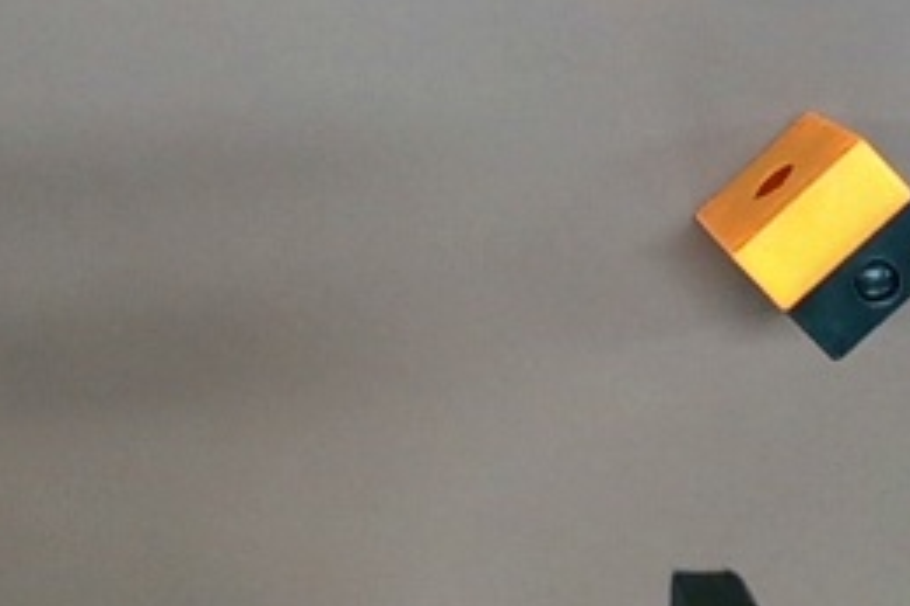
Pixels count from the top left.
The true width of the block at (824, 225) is 88 millimetres.
